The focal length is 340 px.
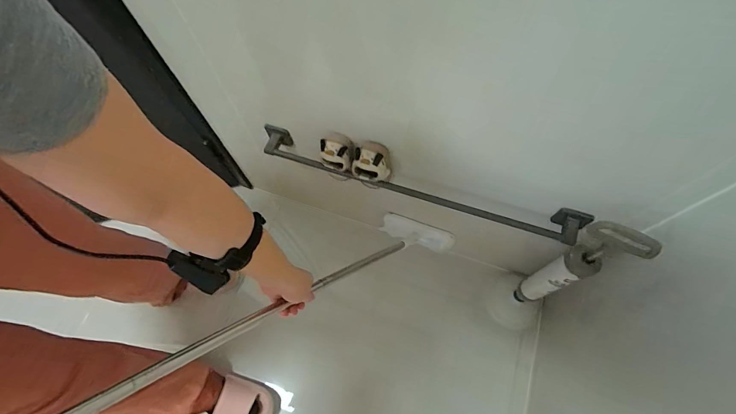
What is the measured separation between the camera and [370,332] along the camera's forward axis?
3.633 feet

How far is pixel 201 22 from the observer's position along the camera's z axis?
0.542 m

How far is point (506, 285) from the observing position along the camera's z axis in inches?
41.63

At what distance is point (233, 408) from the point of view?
0.854m

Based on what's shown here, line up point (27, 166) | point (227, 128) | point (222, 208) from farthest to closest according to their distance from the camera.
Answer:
1. point (227, 128)
2. point (222, 208)
3. point (27, 166)

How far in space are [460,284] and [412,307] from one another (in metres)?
0.178

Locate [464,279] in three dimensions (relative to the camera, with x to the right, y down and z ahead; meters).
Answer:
(0.321, 0.241, 1.119)

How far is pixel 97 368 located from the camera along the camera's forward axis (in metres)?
0.644

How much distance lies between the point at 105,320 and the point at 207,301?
30.7cm

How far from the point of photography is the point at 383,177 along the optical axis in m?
0.687

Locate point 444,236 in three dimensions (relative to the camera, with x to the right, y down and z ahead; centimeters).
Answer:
(20.6, 7.9, 90.7)

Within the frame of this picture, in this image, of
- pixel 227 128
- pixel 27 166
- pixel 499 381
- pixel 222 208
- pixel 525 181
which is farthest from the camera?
pixel 499 381

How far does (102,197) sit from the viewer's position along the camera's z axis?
0.286 m

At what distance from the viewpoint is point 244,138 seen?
0.831 meters

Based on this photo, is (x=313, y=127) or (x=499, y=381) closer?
(x=313, y=127)

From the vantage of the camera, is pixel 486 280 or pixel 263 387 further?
pixel 486 280

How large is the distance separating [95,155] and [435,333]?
1.029 meters

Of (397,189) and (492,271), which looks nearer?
(397,189)

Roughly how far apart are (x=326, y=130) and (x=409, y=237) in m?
0.415

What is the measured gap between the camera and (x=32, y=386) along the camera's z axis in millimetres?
523

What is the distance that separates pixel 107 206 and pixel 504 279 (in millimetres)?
1043

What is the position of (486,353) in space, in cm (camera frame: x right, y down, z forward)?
(35.9, 44.4, 102.2)

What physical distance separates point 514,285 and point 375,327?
466mm
